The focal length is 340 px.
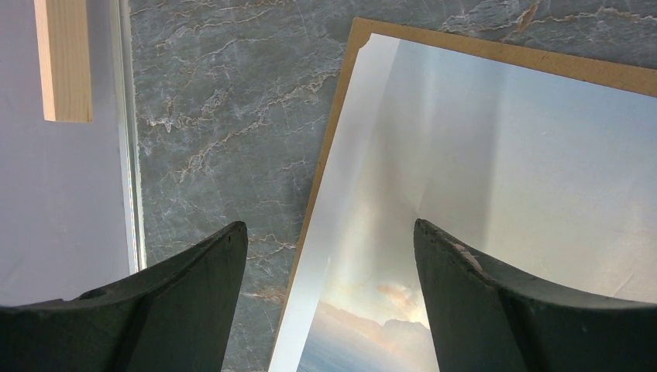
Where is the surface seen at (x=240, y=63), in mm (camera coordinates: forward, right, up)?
(180, -50, 67)

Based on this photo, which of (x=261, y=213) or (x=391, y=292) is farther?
(x=261, y=213)

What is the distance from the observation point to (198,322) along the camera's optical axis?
0.308ft

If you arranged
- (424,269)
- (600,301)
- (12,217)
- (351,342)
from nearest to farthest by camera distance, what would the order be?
(600,301)
(424,269)
(351,342)
(12,217)

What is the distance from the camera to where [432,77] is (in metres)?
0.14

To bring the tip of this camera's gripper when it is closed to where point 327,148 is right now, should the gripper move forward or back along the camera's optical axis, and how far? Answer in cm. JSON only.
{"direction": "forward", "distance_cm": 1.9}

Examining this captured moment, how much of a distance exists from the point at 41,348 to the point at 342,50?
0.485 ft

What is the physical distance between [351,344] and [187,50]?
18.8 cm

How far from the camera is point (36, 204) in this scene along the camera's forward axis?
0.792 feet

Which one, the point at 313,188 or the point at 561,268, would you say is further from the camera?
the point at 313,188

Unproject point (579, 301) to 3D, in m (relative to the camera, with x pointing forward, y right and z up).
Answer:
(0.062, 0.046, -0.022)

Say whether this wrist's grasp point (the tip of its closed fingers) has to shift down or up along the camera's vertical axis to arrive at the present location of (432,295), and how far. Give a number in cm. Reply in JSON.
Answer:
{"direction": "down", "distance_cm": 2.1}

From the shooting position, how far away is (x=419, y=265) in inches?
5.49

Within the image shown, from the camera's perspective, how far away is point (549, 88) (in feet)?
0.42

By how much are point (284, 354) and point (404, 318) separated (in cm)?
7.9

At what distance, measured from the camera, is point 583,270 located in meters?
0.13

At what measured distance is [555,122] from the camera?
129 millimetres

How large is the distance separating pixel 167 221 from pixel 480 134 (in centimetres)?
19.3

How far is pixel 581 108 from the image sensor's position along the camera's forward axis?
0.412 ft

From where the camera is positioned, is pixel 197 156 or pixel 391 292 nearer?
pixel 391 292

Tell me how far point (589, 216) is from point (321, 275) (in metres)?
0.12

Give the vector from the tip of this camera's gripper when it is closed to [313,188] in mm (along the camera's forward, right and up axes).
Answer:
(24, -8, 18)

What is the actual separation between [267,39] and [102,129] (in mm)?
192

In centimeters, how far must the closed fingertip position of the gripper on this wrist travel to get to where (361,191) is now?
2.7

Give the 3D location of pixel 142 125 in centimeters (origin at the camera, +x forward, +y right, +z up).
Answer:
(21.4, -12.3, 3.9)

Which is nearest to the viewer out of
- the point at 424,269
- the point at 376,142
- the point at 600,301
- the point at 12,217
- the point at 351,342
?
the point at 600,301

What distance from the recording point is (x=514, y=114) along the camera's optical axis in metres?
0.13
